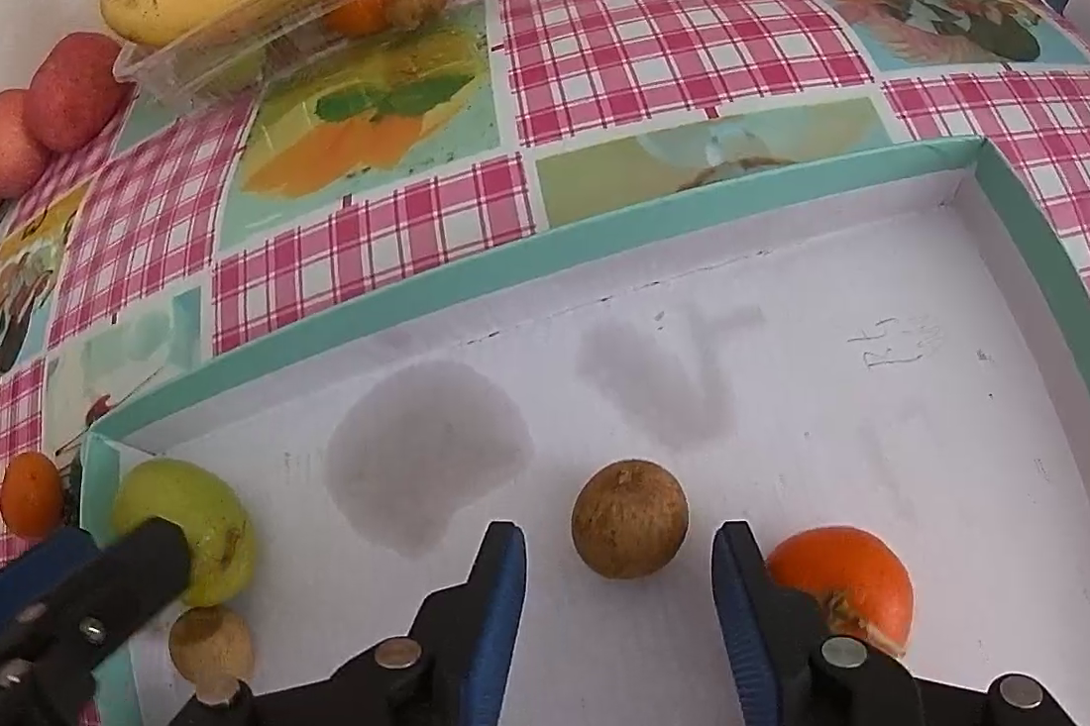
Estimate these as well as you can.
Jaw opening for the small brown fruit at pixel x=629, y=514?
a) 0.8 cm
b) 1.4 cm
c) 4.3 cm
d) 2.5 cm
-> d
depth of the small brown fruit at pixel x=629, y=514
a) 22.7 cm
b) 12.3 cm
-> b
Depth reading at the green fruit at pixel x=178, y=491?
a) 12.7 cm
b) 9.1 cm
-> a
